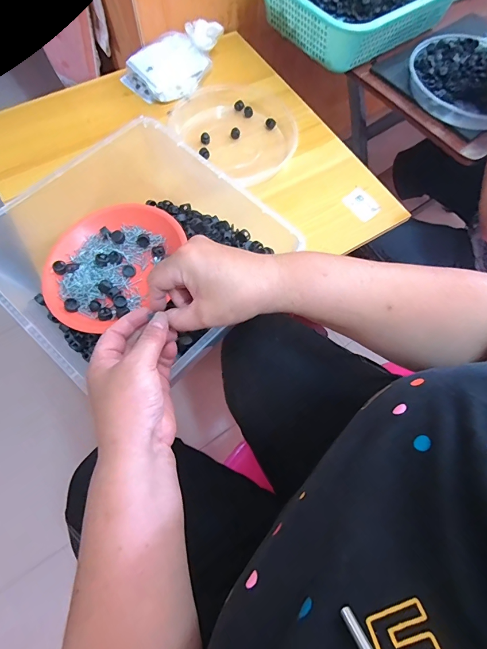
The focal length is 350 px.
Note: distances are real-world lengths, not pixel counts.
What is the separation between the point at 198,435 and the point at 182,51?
927mm

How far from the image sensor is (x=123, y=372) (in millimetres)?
277

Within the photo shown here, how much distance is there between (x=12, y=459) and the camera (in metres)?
1.19

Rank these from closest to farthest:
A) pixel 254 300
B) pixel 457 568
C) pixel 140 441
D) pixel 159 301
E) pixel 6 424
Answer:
pixel 457 568 → pixel 140 441 → pixel 254 300 → pixel 159 301 → pixel 6 424

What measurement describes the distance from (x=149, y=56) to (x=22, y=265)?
52.8cm

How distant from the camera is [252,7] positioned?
0.93 metres

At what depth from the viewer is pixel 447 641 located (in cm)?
14.2

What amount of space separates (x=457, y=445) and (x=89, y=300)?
1.437 ft

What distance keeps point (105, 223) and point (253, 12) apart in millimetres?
844

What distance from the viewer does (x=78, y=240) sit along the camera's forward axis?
1.718 feet

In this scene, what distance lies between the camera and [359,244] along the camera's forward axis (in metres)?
0.61

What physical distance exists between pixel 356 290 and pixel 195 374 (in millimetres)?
818

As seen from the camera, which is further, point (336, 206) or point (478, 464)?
point (336, 206)

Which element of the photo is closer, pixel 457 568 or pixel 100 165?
pixel 457 568

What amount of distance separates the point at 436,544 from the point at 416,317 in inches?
6.98

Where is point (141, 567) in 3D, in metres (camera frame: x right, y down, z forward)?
(-0.067, 0.159, 0.230)

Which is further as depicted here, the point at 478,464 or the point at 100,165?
the point at 100,165

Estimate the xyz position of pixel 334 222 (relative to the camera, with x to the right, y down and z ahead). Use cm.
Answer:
(16.2, -18.2, 62.8)

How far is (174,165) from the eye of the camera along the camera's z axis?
1.734 feet

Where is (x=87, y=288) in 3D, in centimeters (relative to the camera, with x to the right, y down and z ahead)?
(-21.1, -4.9, 47.5)

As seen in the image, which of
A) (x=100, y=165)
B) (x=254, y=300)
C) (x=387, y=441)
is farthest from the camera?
(x=100, y=165)

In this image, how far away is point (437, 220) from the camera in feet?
3.32

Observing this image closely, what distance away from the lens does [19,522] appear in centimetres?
111.2
